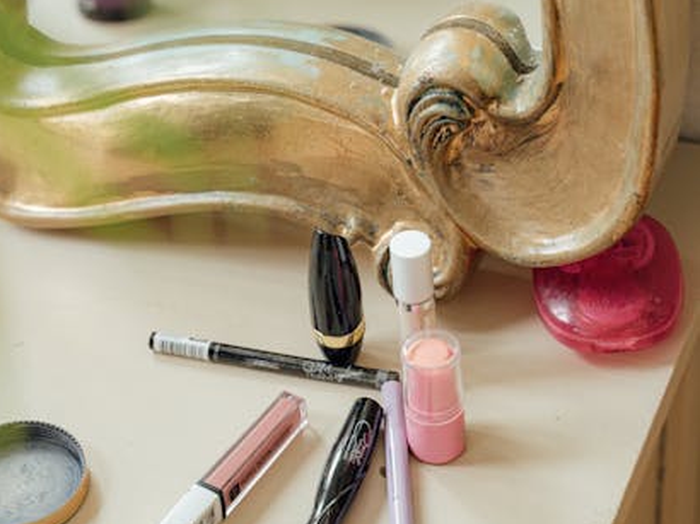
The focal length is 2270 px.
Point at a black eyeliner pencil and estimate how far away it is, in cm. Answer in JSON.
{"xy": [268, 360], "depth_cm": 96.7}
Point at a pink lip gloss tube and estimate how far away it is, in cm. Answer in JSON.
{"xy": [224, 485], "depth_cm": 90.6}
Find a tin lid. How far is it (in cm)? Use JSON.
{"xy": [16, 480], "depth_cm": 93.3}
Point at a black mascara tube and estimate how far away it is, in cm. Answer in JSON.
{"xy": [326, 518], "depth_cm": 89.4}
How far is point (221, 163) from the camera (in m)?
0.99
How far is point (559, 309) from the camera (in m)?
0.96
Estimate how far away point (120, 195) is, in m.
1.02
